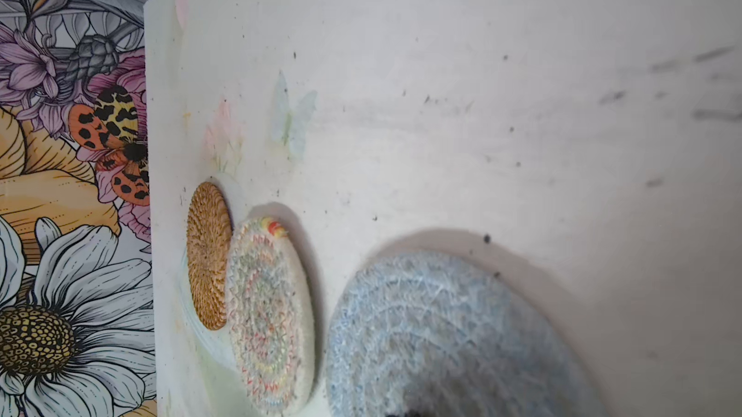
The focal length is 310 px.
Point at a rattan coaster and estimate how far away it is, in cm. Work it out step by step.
Pixel: (208, 232)
Opposite edges: (209, 183), (209, 328)
Size in pixels = 328 - 183 = 145 px
True size ≈ 10.4 cm
Depth = focal length * true size / size in pixels = 310 * 10.4 / 145 = 22.2 cm
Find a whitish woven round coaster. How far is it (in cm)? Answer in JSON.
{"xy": [267, 284], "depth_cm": 16.5}
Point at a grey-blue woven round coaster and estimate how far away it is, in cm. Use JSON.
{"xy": [438, 346], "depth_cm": 8.9}
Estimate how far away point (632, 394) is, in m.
0.062
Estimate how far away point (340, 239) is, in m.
0.128
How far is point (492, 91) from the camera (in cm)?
7.9
